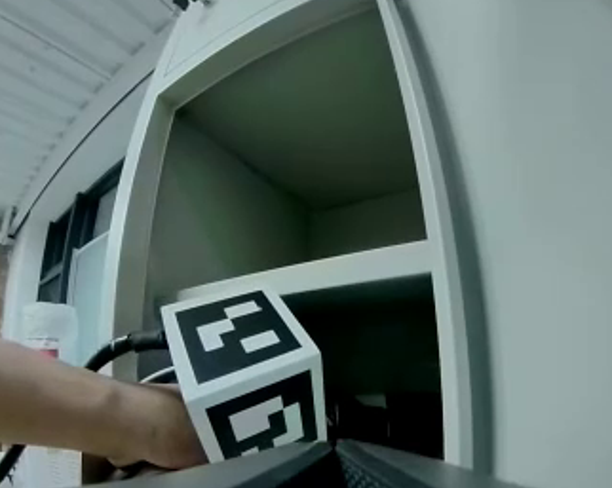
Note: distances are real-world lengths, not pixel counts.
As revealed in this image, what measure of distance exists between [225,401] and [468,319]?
0.363 feet

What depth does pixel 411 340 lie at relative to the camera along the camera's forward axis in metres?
0.457

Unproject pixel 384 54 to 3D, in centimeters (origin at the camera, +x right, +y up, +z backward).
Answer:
(7.2, 18.9, -26.0)

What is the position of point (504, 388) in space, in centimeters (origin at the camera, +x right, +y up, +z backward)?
(6.7, -4.7, -7.5)

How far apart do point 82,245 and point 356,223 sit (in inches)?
107.07

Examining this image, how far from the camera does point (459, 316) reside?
0.298 ft

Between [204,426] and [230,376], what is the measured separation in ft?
0.090

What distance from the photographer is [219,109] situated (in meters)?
0.329

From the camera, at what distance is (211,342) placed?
0.140 metres

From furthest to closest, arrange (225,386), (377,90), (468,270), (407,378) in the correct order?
1. (407,378)
2. (377,90)
3. (225,386)
4. (468,270)

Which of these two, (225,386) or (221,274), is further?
(221,274)

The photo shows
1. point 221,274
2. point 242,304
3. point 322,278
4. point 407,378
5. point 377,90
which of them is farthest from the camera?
point 407,378

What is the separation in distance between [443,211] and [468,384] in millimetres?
66

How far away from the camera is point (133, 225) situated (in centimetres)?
24.7

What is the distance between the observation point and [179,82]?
0.937ft

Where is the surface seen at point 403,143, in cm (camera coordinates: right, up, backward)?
(13.9, 15.1, -40.6)

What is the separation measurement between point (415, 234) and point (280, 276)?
0.380 m

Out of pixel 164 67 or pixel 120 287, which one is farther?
pixel 164 67

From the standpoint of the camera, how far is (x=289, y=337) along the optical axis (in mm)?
147

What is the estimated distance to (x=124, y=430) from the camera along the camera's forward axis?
0.139 meters

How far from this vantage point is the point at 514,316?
0.080 metres

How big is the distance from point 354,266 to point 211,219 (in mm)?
241

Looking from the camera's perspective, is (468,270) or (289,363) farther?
(289,363)
